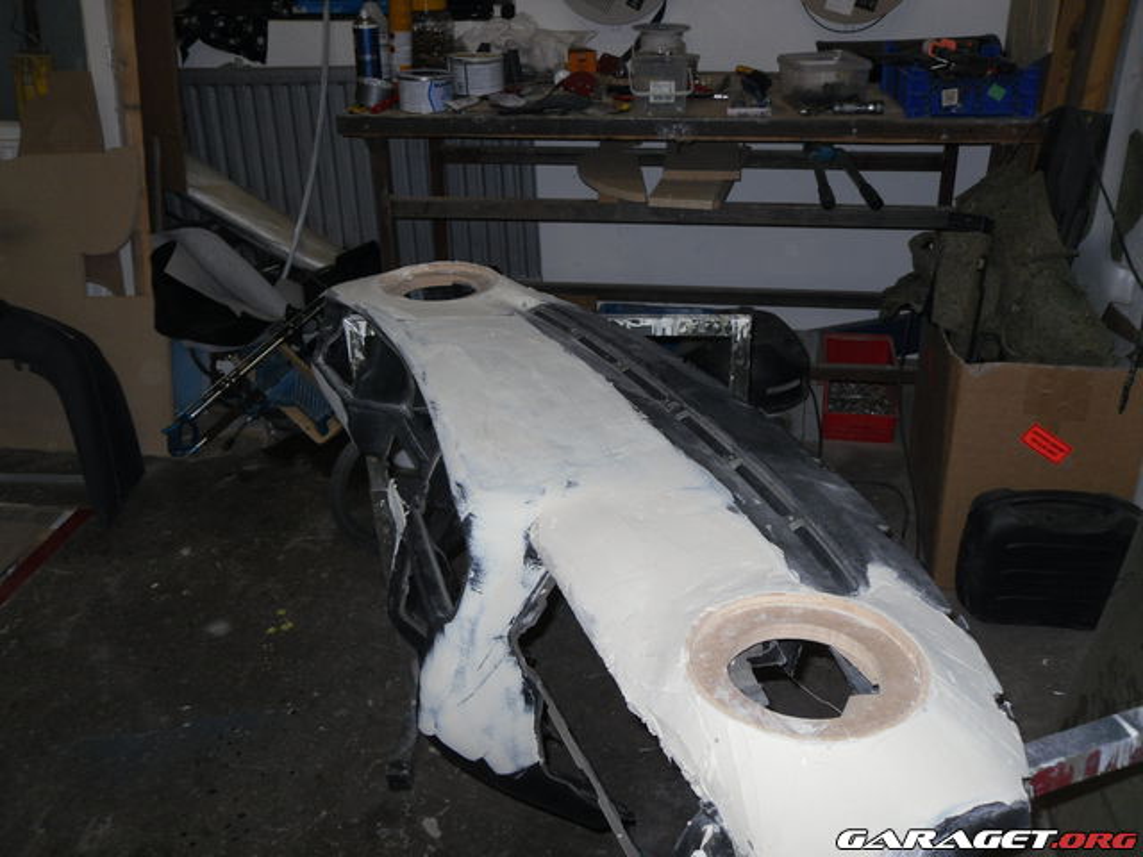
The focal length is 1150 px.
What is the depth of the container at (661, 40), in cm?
277.4
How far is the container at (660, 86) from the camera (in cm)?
281.7
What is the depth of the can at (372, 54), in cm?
296.4
